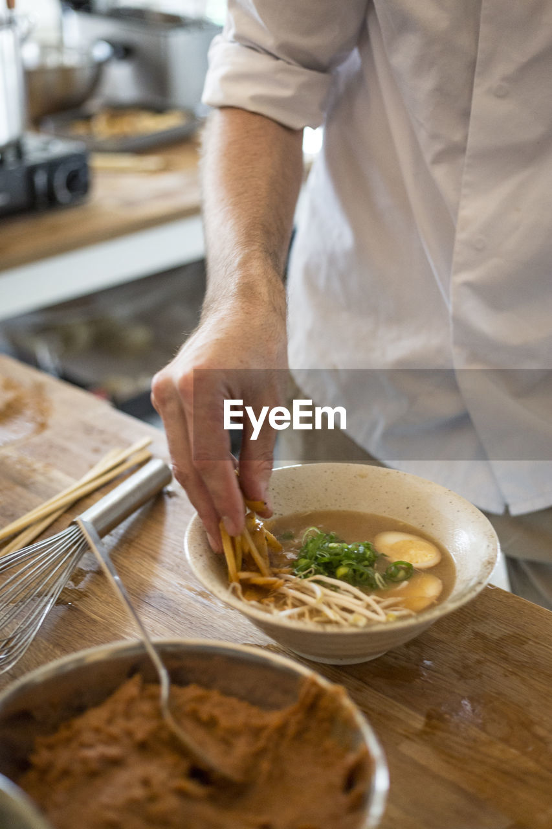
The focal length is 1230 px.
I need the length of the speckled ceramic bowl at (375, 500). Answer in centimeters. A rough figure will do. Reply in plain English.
It comes to about 20 cm.
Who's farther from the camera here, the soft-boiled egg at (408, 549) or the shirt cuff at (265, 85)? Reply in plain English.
The shirt cuff is deeper.
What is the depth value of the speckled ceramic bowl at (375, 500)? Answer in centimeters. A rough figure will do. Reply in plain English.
It's roughly 90 cm from the lens.
